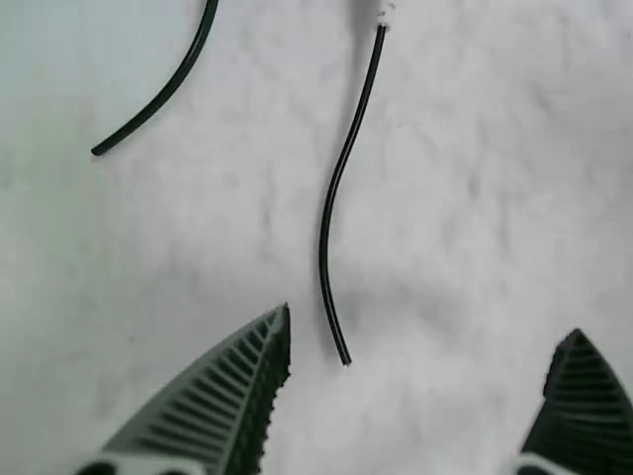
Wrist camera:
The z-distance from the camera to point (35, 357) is 7 inches.
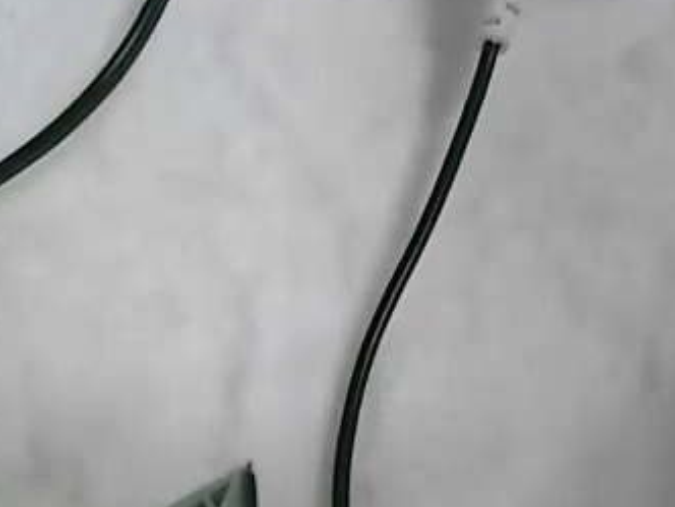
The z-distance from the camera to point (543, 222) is 7 inches.
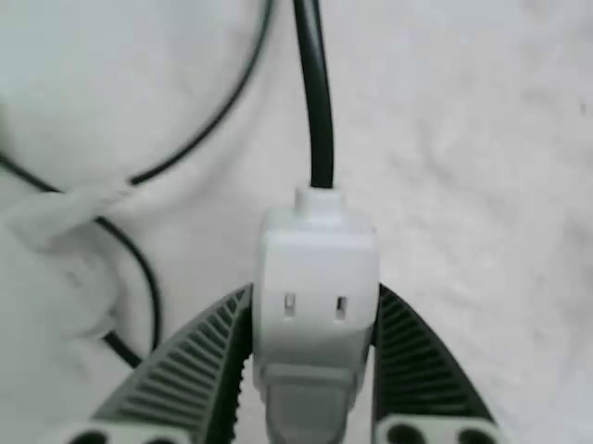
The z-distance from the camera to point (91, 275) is 6 inches.
